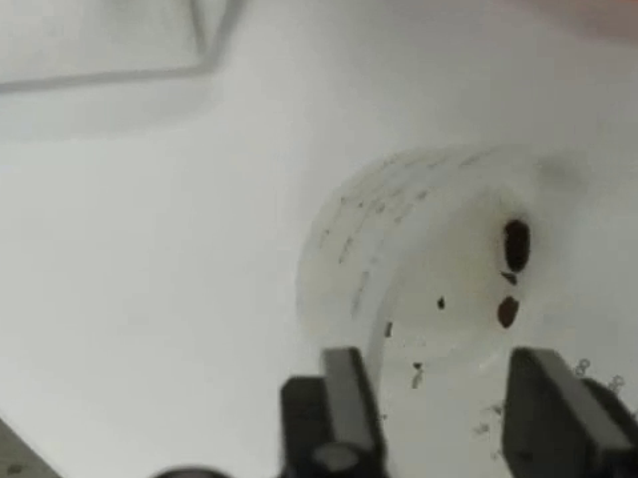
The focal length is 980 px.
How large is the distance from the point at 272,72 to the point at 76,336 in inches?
3.55

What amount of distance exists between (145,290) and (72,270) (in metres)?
0.02

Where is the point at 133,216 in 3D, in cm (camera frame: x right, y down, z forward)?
(-4.9, -0.6, 25.6)

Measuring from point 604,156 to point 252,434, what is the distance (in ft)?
0.40

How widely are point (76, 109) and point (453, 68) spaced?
94 millimetres

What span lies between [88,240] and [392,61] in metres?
0.09

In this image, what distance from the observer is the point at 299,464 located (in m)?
0.13

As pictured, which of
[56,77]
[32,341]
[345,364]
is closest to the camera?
[345,364]

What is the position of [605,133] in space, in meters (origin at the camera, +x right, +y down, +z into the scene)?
(0.072, -0.026, 0.255)

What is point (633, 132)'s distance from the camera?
0.838 ft

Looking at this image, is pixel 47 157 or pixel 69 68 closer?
pixel 69 68

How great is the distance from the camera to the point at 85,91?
243 millimetres

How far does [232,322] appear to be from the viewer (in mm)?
269

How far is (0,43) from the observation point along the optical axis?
208mm

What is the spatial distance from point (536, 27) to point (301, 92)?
0.06 meters

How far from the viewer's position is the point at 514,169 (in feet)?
0.83

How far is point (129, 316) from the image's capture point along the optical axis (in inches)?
10.48

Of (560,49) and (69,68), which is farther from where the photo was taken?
(560,49)

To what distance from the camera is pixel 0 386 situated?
0.27m

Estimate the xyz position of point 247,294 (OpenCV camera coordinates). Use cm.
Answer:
(-2.0, 1.5, 26.6)

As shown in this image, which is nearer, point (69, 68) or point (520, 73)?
point (69, 68)

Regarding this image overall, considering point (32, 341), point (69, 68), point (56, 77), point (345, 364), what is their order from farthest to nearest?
point (32, 341)
point (56, 77)
point (69, 68)
point (345, 364)

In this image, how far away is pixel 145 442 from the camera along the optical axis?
28.0 cm
